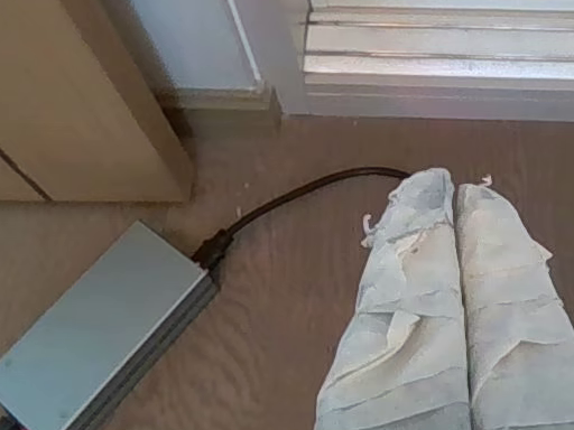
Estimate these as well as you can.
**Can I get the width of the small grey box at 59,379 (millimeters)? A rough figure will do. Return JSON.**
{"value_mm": 109}

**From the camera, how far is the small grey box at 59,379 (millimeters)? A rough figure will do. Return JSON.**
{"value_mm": 673}

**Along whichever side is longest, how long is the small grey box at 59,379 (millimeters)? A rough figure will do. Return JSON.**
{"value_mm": 208}

